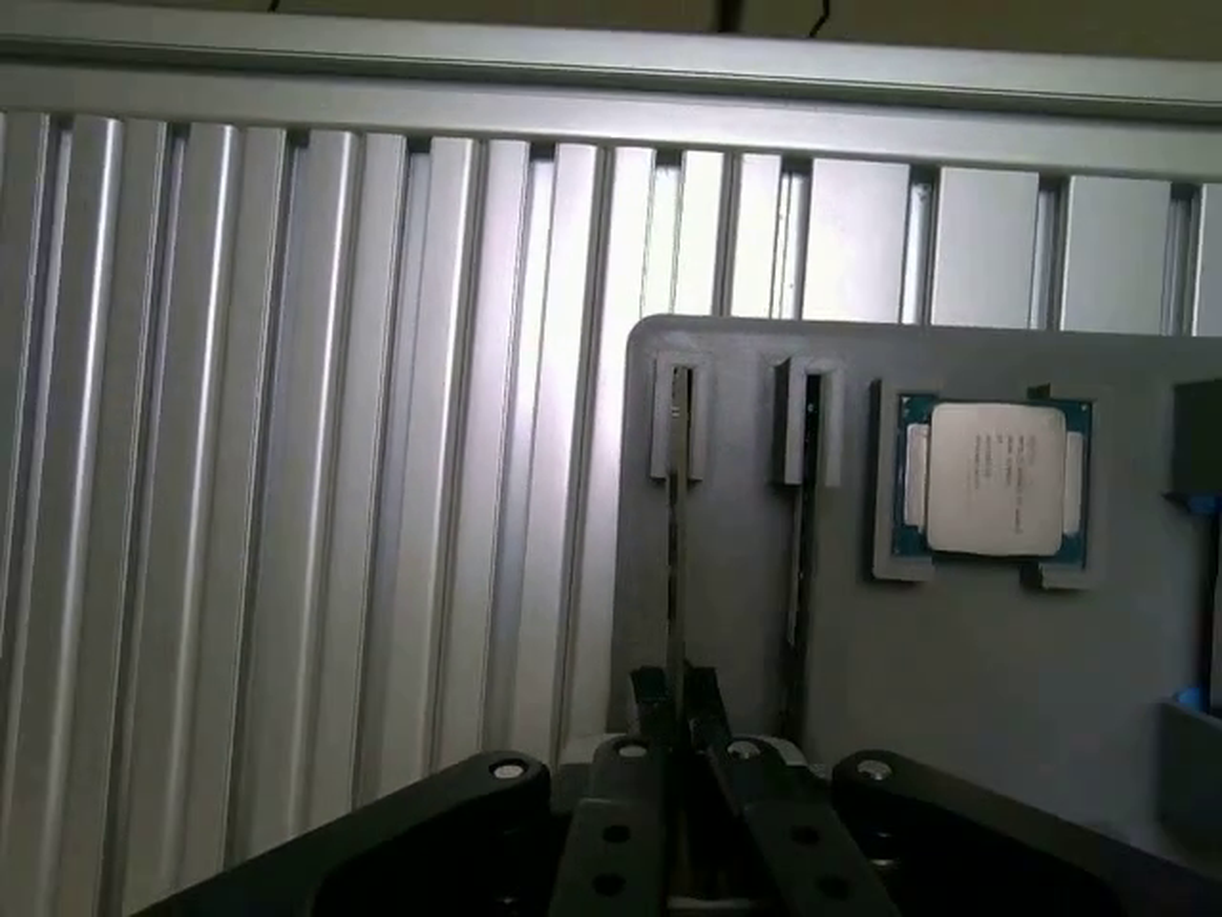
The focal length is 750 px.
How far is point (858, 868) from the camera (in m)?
0.076
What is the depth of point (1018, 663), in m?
0.219
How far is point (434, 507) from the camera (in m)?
0.237
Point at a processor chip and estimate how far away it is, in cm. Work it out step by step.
Location: (995, 467)
Endpoints: (998, 404), (998, 554)
Size in pixels = 554 − 404 = 150 px
Real size ≈ 4.2 cm
Distance from the camera = focal length × real size ÷ size in pixels = 750 × 4.2 ÷ 150 = 21.0 cm
